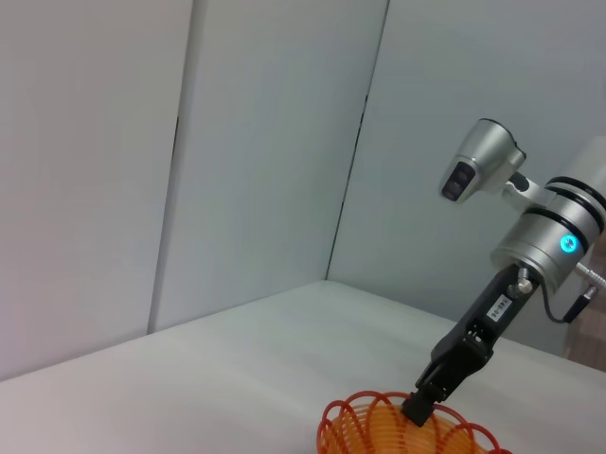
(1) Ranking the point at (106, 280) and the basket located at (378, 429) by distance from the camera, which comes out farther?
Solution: the point at (106, 280)
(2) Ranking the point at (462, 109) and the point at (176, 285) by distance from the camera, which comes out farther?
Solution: the point at (462, 109)
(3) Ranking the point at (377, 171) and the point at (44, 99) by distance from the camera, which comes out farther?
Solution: the point at (377, 171)
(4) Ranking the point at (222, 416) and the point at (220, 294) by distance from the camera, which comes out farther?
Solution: the point at (220, 294)
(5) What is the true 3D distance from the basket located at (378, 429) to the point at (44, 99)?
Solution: around 33.4 cm
